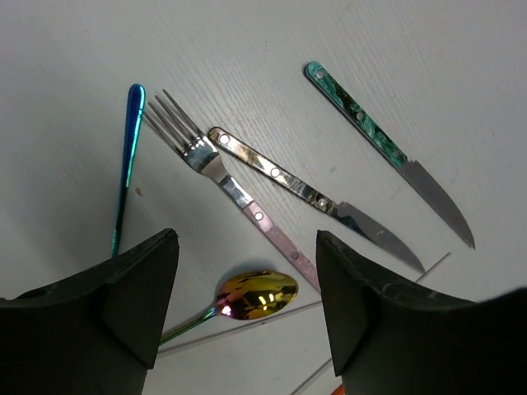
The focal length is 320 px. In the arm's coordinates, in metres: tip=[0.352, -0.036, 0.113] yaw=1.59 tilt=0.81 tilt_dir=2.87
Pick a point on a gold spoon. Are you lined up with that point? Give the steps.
Gold spoon: pixel (253, 295)
Going straight down, the gripper lands at: (213, 206)
Offset right in the picture ≈ 0.025 m
Offset up in the picture ≈ -0.063 m
Picture right, in the arm's axes = (cos(yaw), sin(yaw)) = (cos(1.59), sin(1.59)) = (-0.019, 1.000)
Picture up, in the arm's axes = (-sin(yaw), cos(yaw)) = (-1.000, -0.019)
Move = offset right × picture right + offset up × picture up = 0.025 × (-0.019, 1.000) + (-0.063) × (-1.000, -0.019) = (0.063, 0.026) m
Goal = tip + move = (0.352, -0.036) + (0.063, 0.026) = (0.415, -0.010) m
Length of the move = √(0.063² + 0.026²) = 0.068 m
Lined up (within 0.02 m)? 0.068 ≥ 0.02, so no
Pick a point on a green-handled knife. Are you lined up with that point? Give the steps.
Green-handled knife: pixel (414, 173)
Going straight down, the gripper lands at: (213, 206)
Offset right in the picture ≈ 0.175 m
Offset up in the picture ≈ 0.025 m
Picture right, in the arm's axes = (cos(yaw), sin(yaw)) = (cos(1.59), sin(1.59)) = (-0.019, 1.000)
Picture up, in the arm's axes = (-sin(yaw), cos(yaw)) = (-1.000, -0.019)
Move = offset right × picture right + offset up × picture up = 0.175 × (-0.019, 1.000) + 0.025 × (-1.000, -0.019) = (-0.028, 0.175) m
Goal = tip + move = (0.352, -0.036) + (-0.028, 0.175) = (0.324, 0.139) m
Length of the move = √((-0.028)² + 0.175²) = 0.177 m
Lined up (within 0.02 m)? 0.177 ≥ 0.02, so no
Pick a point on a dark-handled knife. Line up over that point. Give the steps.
Dark-handled knife: pixel (342, 211)
Going straight down, the gripper lands at: (213, 206)
Offset right in the picture ≈ 0.108 m
Offset up in the picture ≈ -0.007 m
Picture right, in the arm's axes = (cos(yaw), sin(yaw)) = (cos(1.59), sin(1.59)) = (-0.019, 1.000)
Picture up, in the arm's axes = (-sin(yaw), cos(yaw)) = (-1.000, -0.019)
Move = offset right × picture right + offset up × picture up = 0.108 × (-0.019, 1.000) + (-0.007) × (-1.000, -0.019) = (0.005, 0.108) m
Goal = tip + move = (0.352, -0.036) + (0.005, 0.108) = (0.357, 0.072) m
Length of the move = √(0.005² + 0.108²) = 0.108 m
Lined up before moving (within 0.02 m)? 0.108 ≥ 0.02, so no
